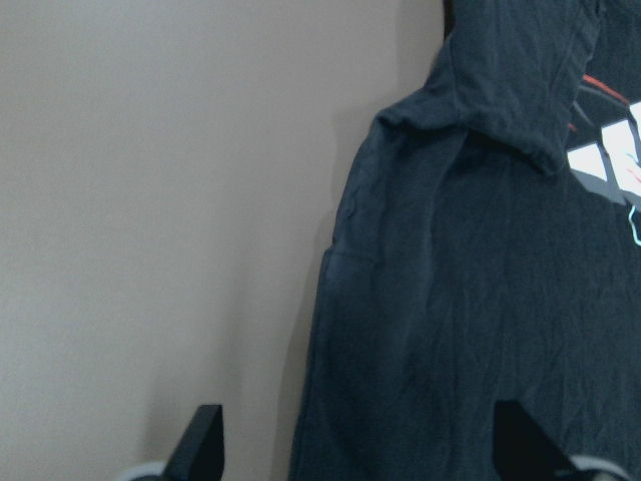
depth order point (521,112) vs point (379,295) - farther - Point (521,112)
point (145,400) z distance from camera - 23.0 centimeters
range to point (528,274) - 35.1 centimeters
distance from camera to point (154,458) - 22.3 centimeters
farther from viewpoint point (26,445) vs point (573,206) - Point (573,206)
